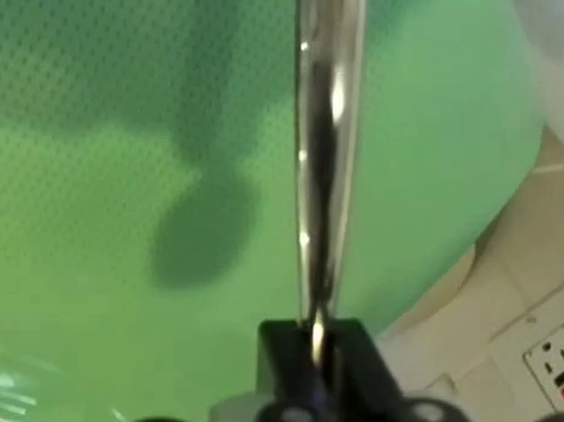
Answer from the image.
Query: I want to know how far the surface at (435,415) is from the camera.
Result: Maybe 13.0 centimetres.
Query: Can you tell if the surface at (23,75) is closer to the camera than the metal spoon at (332,73)?
Result: No
Query: The surface at (115,57) is how far from the camera?
Result: Its depth is about 20.6 centimetres.
